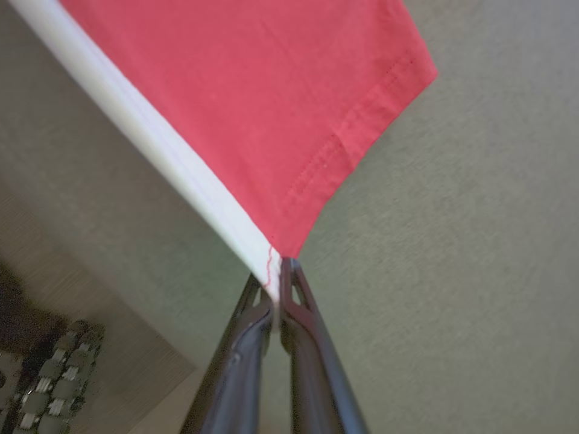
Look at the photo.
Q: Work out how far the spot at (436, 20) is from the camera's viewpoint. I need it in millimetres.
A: 250
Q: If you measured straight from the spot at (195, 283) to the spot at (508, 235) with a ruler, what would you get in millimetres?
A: 270
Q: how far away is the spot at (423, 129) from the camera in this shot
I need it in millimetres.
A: 238
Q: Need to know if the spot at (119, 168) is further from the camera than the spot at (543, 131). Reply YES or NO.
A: NO
